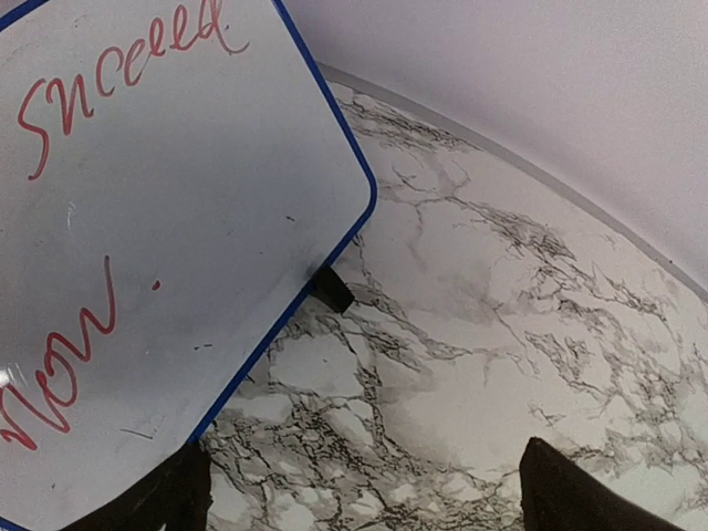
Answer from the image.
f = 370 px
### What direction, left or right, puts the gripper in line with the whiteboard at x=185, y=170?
left

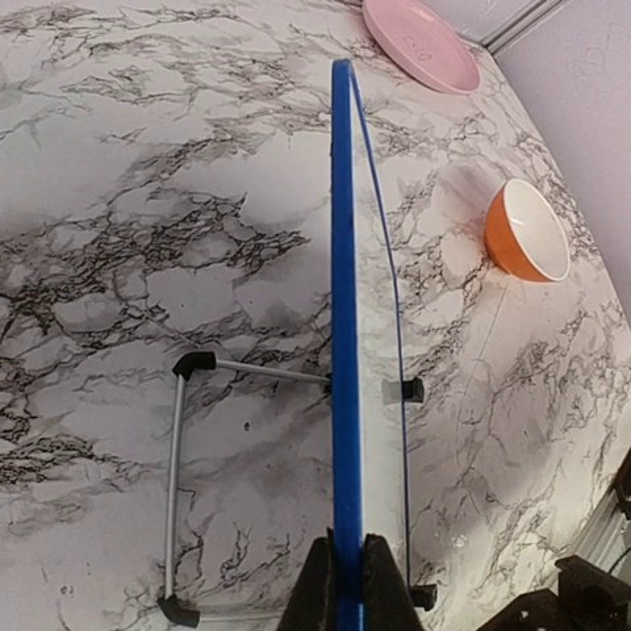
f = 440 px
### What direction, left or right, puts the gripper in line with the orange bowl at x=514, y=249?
right

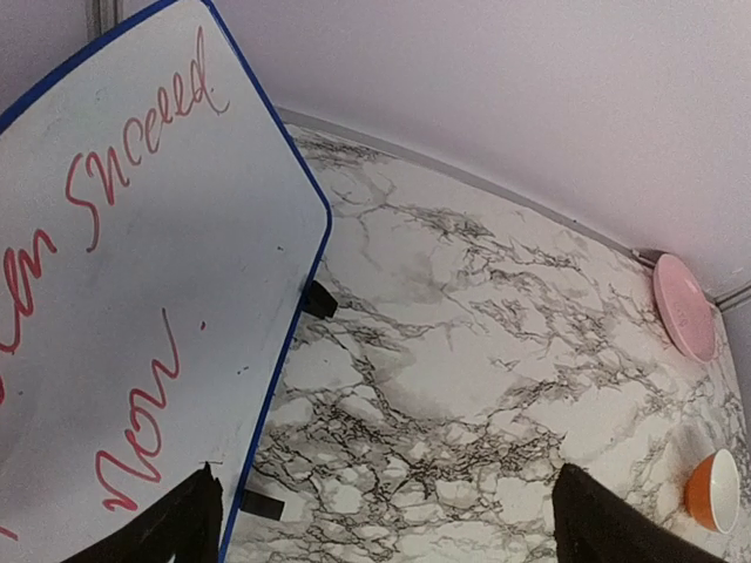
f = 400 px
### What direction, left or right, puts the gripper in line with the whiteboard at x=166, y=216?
left

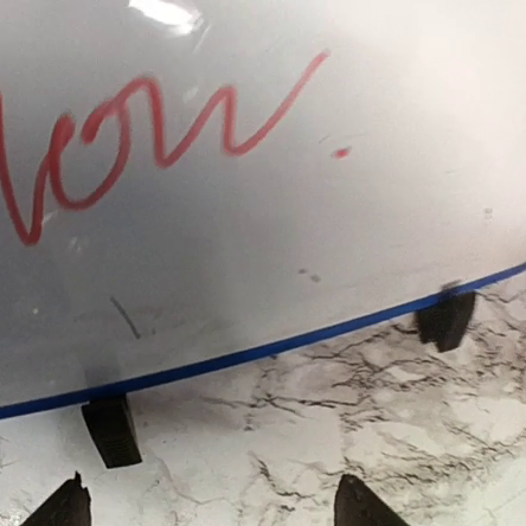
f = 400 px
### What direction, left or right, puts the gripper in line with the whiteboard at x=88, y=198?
left

